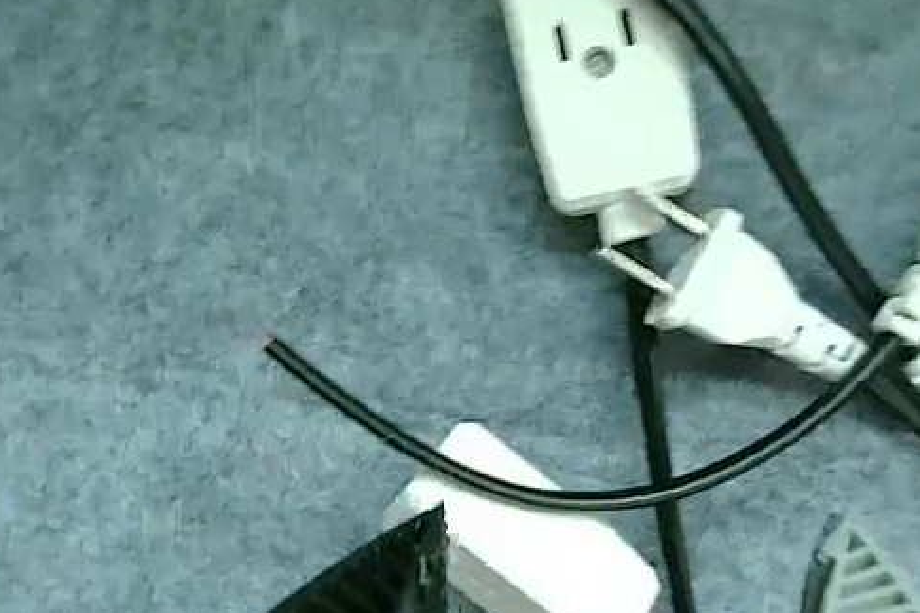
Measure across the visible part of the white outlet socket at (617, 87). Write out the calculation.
Actual size ≈ 2.9 cm
Edge pixels: (524, 107), (687, 73)
Apparent size = √((687 - 524)² + (107 - 73)²) = 167 px
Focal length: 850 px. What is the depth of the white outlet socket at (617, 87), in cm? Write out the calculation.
Depth = focal length × actual size / apparent size = 850 × 2.9 / 167 = 14.8 cm
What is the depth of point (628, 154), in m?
0.151
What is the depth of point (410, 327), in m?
0.178
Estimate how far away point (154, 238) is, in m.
0.186
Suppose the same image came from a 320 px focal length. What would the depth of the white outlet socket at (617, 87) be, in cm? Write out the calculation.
Depth = focal length × actual size / apparent size = 320 × 2.9 / 167 = 5.6 cm
